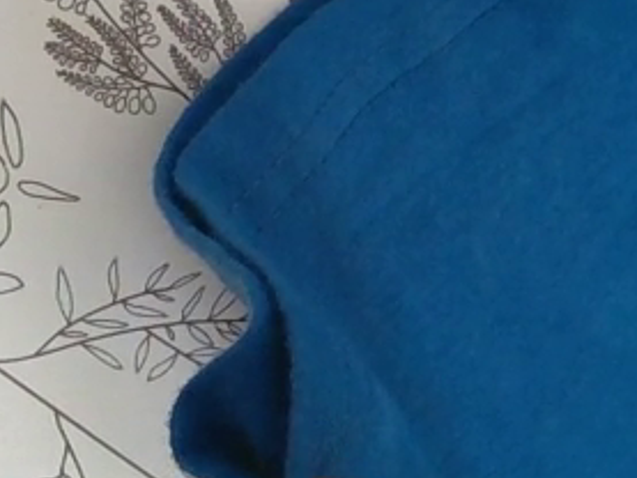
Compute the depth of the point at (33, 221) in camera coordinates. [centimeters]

Close to 13.9 cm.

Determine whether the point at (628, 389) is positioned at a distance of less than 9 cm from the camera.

no

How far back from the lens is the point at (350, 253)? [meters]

The camera is 0.155 m from the point at (350, 253).

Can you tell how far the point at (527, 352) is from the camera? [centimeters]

I'd estimate 17.3 cm.

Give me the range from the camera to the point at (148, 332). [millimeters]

Close to 149 mm.

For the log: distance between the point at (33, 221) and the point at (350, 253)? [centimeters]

Around 5.3 cm, point to point.

